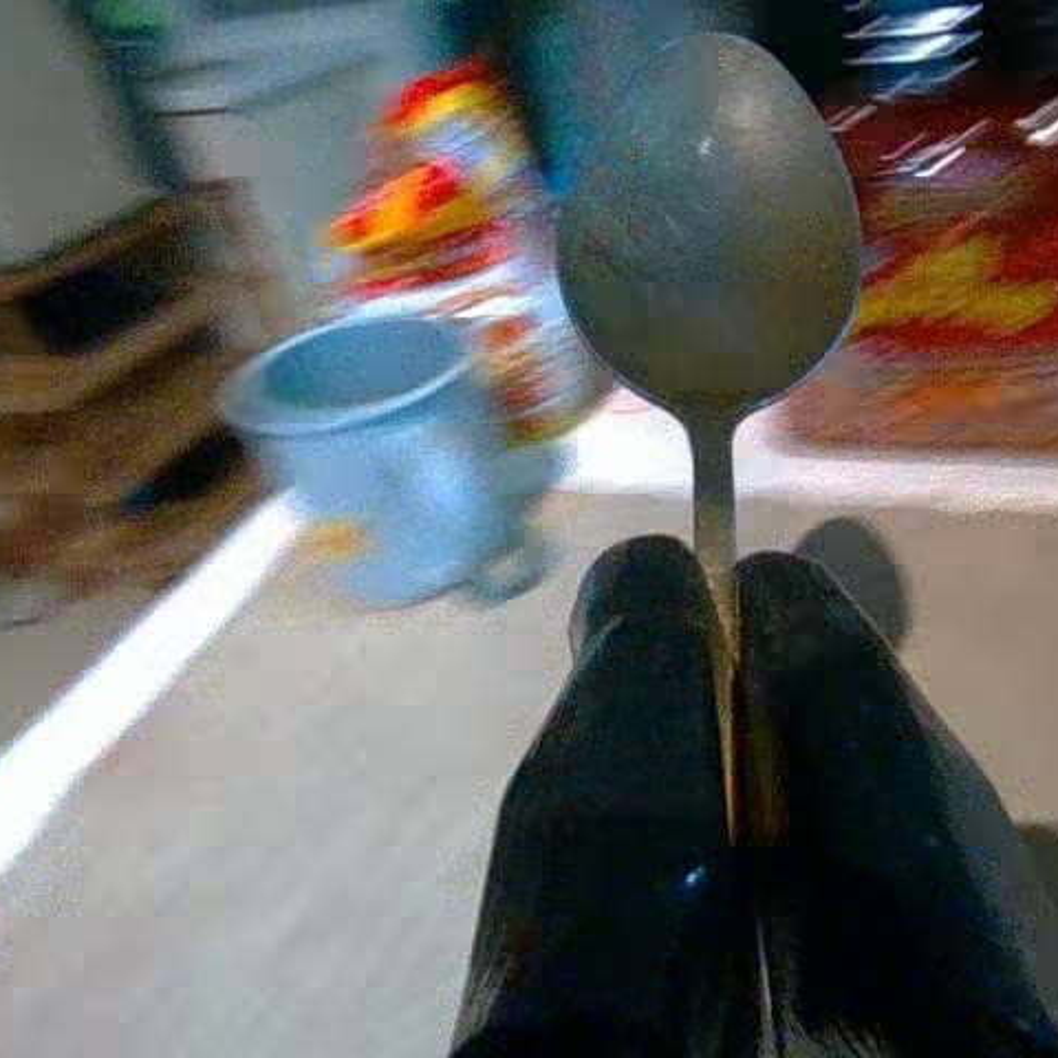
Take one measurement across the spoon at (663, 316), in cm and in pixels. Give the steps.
Real span ≈ 3.8 cm
Endpoints: (560, 279), (809, 369)
Span in the image = √((809 − 560)² + (369 − 279)²) = 265 px
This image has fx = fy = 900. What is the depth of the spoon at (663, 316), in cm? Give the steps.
Distance from the camera = focal length × real span / span in the image = 900 × 3.8 / 265 = 12.9 cm
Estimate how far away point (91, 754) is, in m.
0.282
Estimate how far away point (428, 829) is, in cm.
23.7
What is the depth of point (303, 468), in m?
0.273
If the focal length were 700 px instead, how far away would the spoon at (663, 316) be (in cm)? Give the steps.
Distance from the camera = focal length × real span / span in the image = 700 × 3.8 / 265 = 10.0 cm
